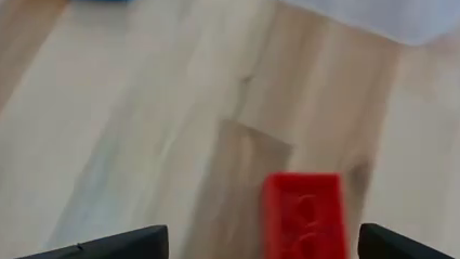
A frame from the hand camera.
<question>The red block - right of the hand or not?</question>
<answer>yes</answer>
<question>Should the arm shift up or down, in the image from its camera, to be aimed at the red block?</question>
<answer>down</answer>
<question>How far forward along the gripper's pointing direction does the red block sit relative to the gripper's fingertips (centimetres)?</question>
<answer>approximately 3.3 centimeters</answer>
